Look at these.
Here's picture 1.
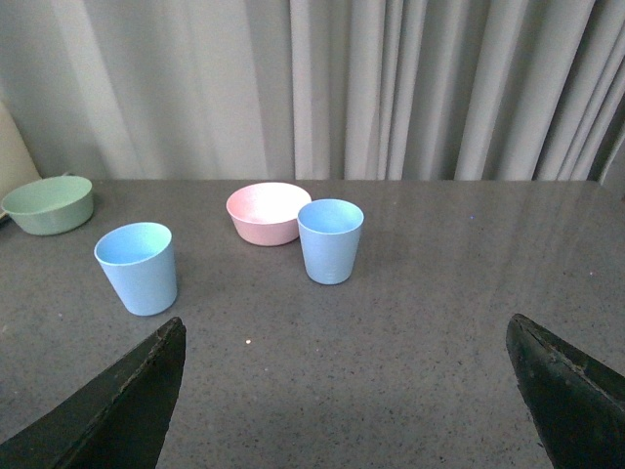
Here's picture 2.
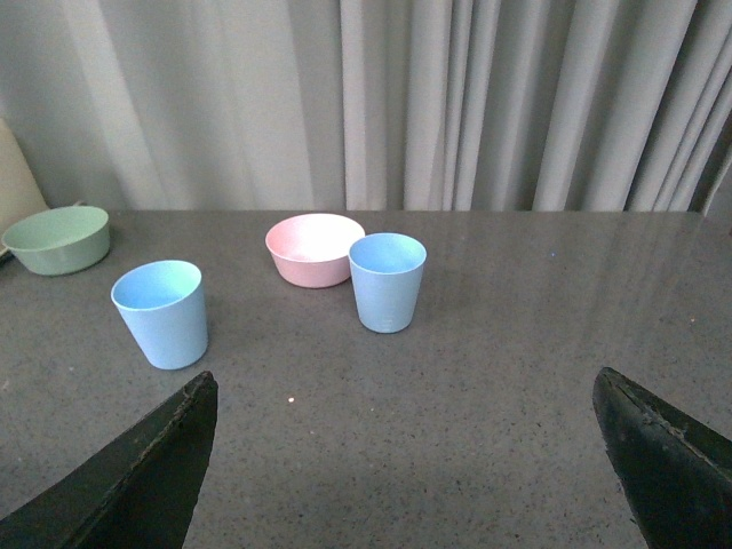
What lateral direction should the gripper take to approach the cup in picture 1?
left
